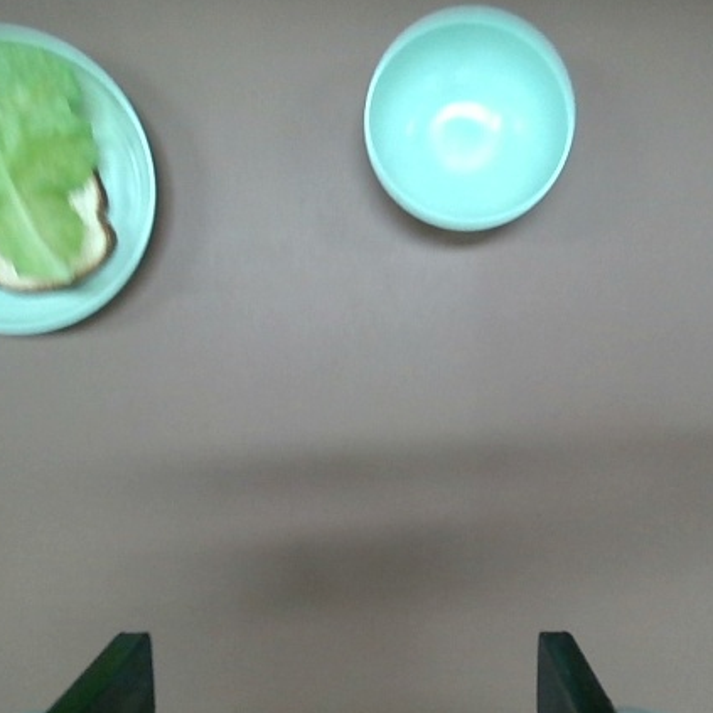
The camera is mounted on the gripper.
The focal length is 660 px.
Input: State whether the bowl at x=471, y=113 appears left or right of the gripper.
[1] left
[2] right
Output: [2] right
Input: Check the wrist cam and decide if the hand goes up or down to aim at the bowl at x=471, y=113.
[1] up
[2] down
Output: [1] up
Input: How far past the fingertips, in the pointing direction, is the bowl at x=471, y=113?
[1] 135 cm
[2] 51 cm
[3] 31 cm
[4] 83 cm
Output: [3] 31 cm
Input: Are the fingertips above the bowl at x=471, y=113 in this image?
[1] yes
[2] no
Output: [2] no
